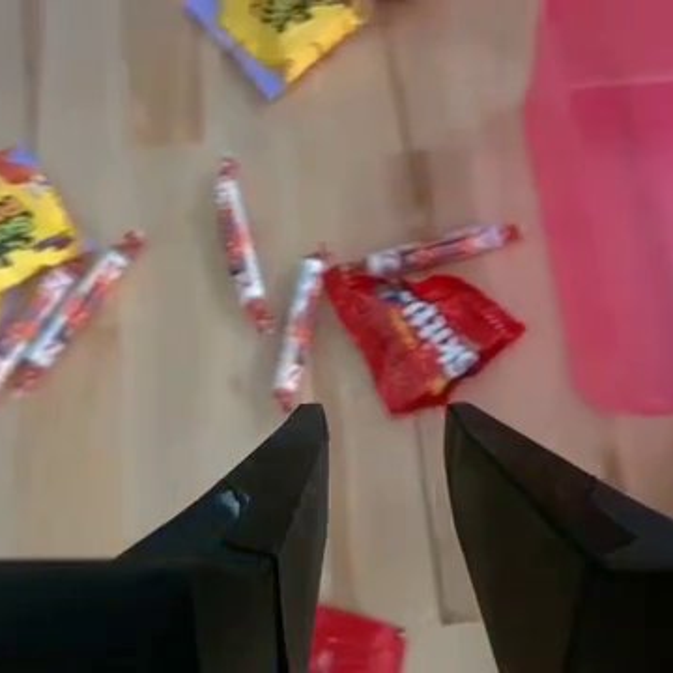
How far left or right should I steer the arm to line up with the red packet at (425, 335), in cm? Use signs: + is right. 2.4
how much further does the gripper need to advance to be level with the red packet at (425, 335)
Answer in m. 0.149
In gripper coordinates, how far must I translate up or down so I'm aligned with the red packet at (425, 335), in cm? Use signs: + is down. 3.7
